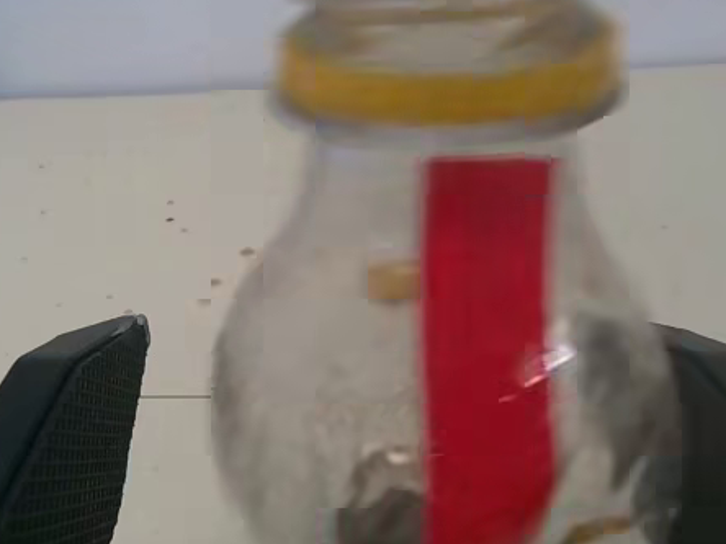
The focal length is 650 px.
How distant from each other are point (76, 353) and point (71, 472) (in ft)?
0.047

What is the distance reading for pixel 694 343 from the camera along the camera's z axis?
78 mm

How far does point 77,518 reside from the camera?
7.0cm

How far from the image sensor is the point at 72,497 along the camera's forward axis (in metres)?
0.069

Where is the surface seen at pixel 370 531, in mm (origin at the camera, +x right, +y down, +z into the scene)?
(1, 30, 73)

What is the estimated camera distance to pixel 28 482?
5.9 centimetres

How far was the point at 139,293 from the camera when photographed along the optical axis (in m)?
0.306

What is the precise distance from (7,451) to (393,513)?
4.1 cm

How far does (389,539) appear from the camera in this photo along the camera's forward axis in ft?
0.235

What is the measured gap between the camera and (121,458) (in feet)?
0.282

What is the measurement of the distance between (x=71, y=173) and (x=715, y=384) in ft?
1.447

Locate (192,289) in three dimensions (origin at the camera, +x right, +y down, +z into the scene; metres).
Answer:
(-0.083, 0.009, 0.306)

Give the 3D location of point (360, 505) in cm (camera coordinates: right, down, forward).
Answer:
(0.0, 2.7, 7.5)

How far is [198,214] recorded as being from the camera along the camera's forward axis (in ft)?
1.216

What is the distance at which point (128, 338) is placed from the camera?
0.090 m
